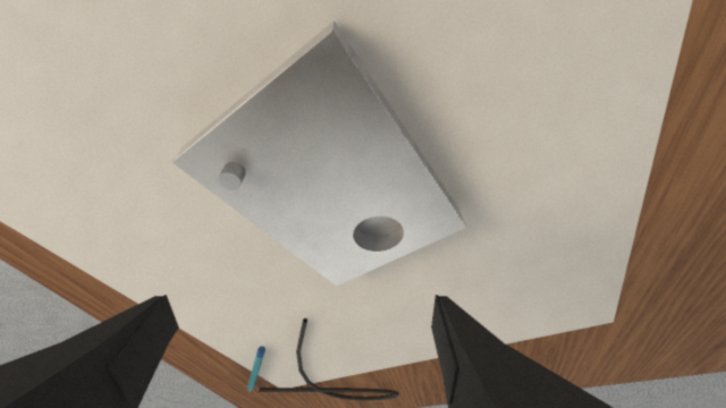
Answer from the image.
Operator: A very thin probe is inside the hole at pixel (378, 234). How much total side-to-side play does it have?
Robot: 3.2 centimetres.
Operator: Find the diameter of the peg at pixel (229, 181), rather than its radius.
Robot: 1.1 centimetres.
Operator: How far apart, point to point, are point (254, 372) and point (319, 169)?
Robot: 29.6 centimetres.
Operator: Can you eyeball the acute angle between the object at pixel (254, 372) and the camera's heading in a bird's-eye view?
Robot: 21°.
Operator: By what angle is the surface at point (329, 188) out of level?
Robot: 0°.
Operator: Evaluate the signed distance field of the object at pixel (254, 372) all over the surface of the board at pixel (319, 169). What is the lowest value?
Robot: 15.1 centimetres.
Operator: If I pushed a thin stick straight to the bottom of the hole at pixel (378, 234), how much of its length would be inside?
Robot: 1.4 centimetres.
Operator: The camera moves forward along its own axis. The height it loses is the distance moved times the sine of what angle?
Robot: 49°.
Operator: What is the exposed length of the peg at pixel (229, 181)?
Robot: 0.9 centimetres.
